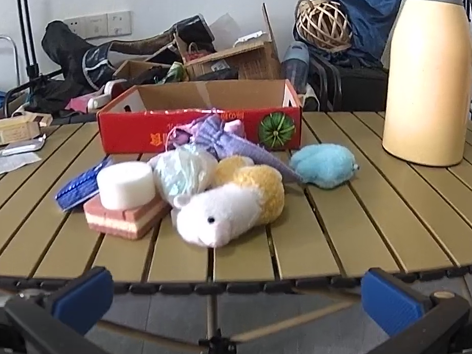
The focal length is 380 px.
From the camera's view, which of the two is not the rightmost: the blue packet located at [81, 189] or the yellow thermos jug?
the blue packet

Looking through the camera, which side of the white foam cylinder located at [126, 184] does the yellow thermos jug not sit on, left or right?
left

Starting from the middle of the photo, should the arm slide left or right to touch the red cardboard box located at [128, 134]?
left

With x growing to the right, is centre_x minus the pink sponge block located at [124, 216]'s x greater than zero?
yes

